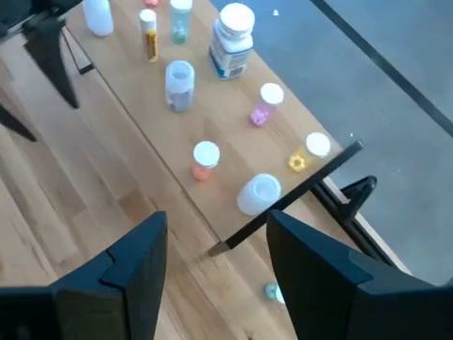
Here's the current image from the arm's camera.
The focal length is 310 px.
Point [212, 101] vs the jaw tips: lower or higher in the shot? higher
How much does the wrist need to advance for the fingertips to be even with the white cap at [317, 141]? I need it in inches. ~9 in
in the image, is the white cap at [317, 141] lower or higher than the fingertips higher
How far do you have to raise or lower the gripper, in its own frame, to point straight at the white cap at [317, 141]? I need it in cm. down 3 cm
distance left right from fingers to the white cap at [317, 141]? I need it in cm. right 12 cm
